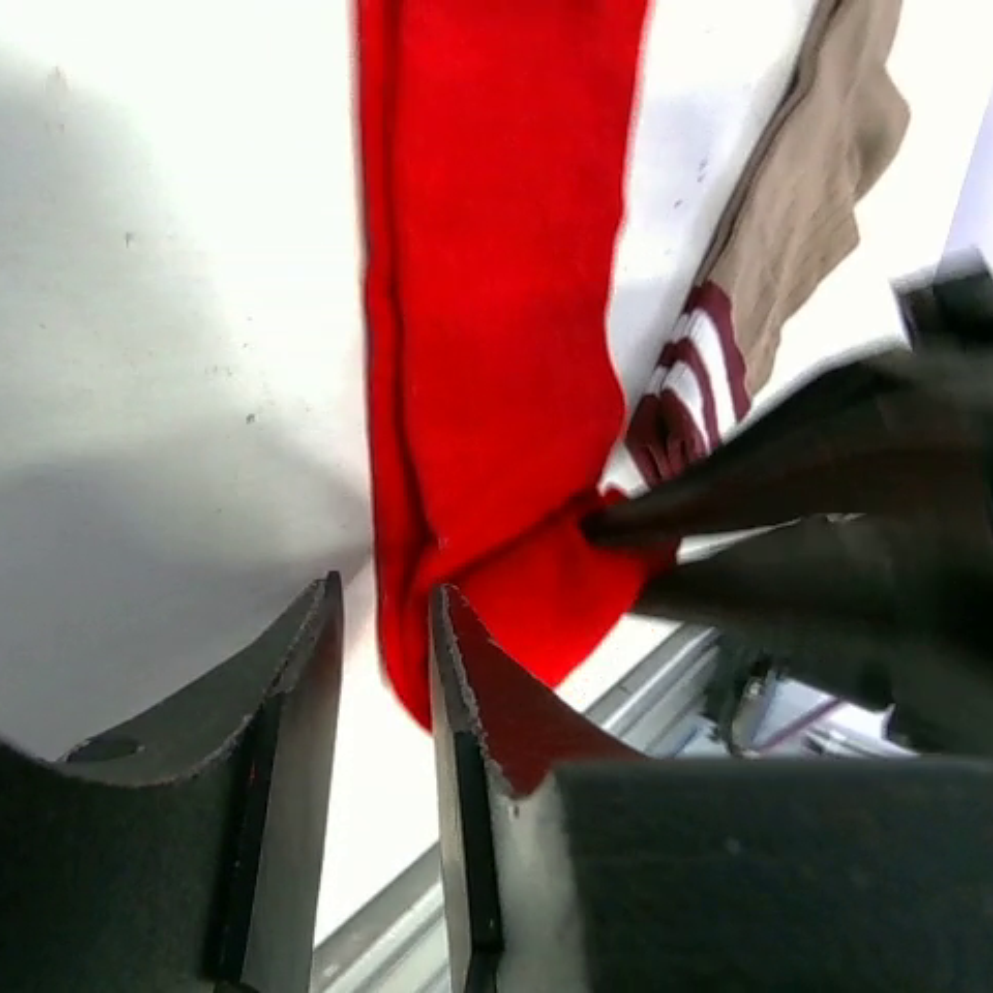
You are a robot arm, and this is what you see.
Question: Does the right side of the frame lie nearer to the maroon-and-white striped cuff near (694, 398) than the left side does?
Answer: yes

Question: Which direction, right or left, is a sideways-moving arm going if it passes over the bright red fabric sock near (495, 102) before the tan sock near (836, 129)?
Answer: right

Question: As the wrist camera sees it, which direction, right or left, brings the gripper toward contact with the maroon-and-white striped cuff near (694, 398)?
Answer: right

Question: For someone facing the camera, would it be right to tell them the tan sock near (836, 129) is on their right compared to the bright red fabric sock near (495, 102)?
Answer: no

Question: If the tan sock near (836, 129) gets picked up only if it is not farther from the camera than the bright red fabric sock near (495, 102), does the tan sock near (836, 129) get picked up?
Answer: no

